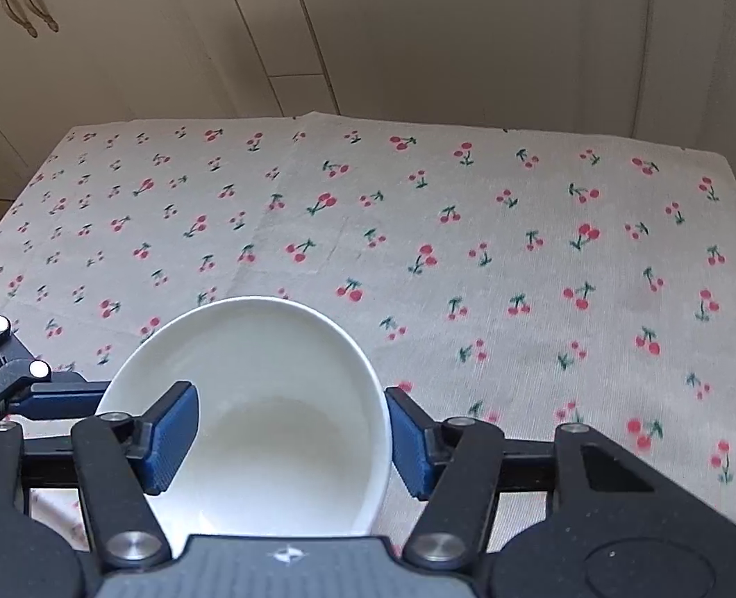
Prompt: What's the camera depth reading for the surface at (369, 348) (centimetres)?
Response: 24.5

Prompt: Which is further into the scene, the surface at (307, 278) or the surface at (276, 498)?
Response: surface at (307, 278)

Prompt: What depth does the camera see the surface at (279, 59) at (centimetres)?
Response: 60.5

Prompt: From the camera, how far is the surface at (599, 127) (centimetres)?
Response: 55.1

